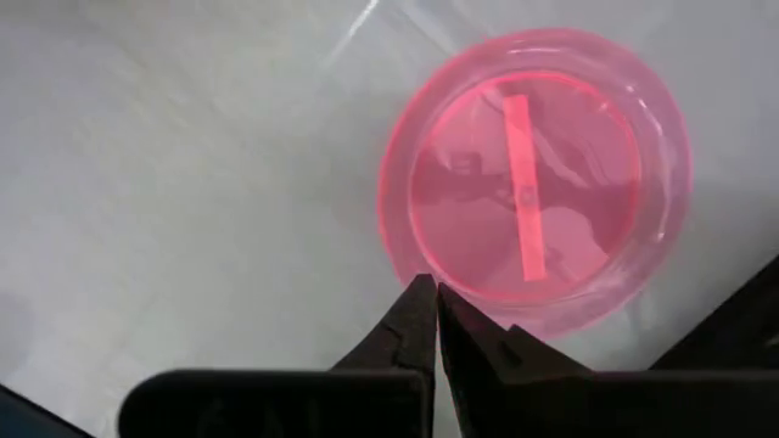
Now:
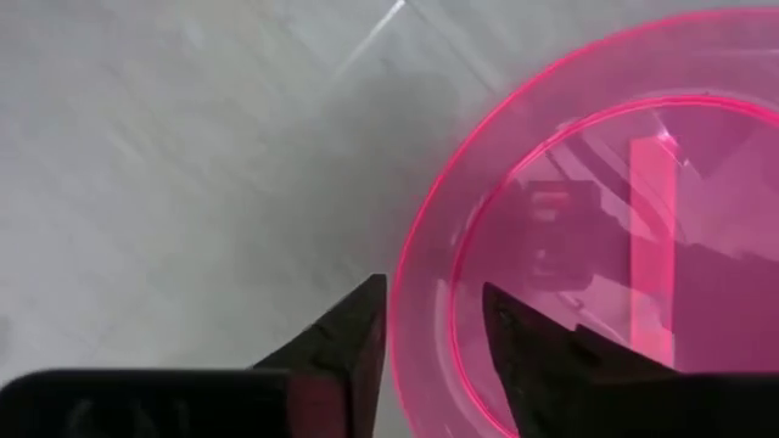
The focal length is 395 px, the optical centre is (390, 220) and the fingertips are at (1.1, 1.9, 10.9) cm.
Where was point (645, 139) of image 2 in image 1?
[511, 97]
